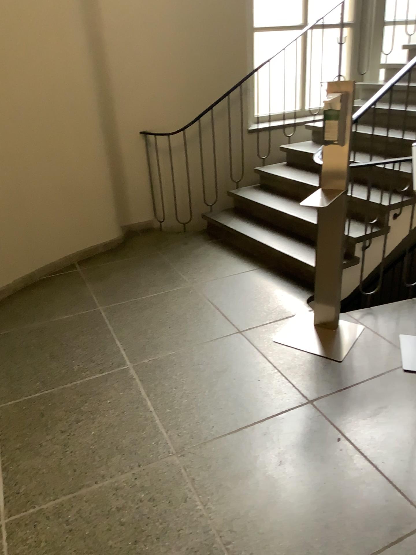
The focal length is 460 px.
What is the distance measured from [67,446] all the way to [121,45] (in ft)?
10.6

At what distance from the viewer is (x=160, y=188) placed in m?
4.45

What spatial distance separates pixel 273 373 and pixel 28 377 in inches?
50.9

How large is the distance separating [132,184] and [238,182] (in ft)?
3.74

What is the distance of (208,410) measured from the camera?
7.04ft

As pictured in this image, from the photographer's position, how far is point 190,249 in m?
4.00

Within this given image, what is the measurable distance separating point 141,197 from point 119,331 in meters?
1.91

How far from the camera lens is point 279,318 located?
9.37 feet

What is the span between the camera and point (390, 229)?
3.21 m

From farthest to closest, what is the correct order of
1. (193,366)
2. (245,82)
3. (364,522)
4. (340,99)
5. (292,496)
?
(245,82) → (193,366) → (340,99) → (292,496) → (364,522)

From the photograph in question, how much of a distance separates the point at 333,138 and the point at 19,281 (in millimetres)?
2442

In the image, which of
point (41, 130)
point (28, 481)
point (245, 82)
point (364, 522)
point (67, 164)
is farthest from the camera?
point (245, 82)

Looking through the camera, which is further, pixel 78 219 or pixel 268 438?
pixel 78 219

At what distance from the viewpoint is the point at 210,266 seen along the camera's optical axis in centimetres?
363

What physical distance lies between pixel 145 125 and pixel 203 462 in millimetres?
3179

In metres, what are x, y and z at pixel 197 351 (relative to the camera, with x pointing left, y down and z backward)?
(0.06, 0.45, -2.58)

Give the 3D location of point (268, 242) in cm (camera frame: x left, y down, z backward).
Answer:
(-47, -22, -354)

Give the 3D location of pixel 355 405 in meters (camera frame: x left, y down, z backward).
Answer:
(-0.68, 0.61, -2.11)

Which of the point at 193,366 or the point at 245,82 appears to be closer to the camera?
the point at 193,366

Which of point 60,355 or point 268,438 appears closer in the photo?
point 268,438

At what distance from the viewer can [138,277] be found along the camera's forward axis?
3.51m

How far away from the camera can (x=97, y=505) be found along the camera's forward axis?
1702 mm

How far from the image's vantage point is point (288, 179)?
164 inches
